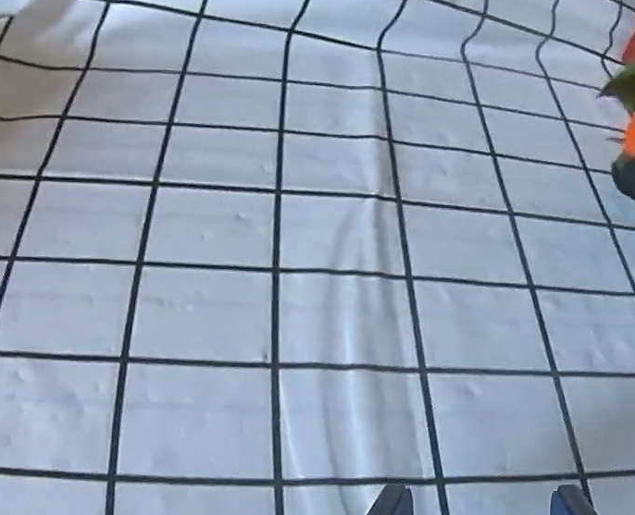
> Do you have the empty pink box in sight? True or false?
False
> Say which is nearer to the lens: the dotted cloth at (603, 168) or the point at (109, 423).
Not in the image
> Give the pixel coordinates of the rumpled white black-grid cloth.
(290, 242)
